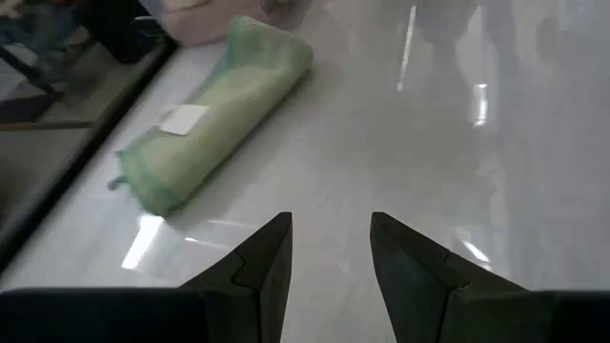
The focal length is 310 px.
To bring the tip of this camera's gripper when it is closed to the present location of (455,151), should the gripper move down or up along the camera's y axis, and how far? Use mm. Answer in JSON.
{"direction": "up", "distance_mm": 34}

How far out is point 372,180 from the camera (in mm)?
214

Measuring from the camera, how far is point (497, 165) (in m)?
0.188

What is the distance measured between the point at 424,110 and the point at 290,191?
12.0 centimetres

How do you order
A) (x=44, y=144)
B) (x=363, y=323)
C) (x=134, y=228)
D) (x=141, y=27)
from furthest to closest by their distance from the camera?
(x=44, y=144), (x=141, y=27), (x=134, y=228), (x=363, y=323)

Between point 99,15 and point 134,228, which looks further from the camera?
point 99,15

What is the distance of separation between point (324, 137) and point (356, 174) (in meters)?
0.050

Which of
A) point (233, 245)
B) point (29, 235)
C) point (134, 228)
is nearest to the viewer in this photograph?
point (233, 245)

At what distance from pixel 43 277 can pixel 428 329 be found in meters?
0.349

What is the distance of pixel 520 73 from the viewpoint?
22.2 centimetres

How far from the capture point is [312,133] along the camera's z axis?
26.3 centimetres

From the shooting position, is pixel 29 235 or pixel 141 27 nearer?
pixel 29 235

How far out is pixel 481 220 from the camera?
0.173 metres

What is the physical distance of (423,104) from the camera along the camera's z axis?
0.780ft

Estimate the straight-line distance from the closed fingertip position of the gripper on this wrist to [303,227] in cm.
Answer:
10.5

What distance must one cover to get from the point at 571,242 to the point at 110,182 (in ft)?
1.283

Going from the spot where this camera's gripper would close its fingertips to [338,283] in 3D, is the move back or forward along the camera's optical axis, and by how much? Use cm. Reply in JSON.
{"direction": "forward", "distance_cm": 7.2}

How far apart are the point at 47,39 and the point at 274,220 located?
14.352 feet

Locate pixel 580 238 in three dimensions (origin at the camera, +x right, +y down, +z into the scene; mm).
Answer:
(135, 32, 151)

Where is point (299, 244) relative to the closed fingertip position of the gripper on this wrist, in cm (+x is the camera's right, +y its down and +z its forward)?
(-1.5, 2.7, 9.6)

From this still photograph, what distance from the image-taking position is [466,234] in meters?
0.172

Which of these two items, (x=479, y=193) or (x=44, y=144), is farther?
(x=44, y=144)

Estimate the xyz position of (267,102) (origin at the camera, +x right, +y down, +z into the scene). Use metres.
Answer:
(-0.036, -0.065, 0.280)

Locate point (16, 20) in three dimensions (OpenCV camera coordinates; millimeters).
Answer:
(-2865, -1519, 3028)

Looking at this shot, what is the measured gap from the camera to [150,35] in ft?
1.629

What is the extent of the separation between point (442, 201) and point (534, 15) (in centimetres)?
19.1

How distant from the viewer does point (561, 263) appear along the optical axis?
148 millimetres
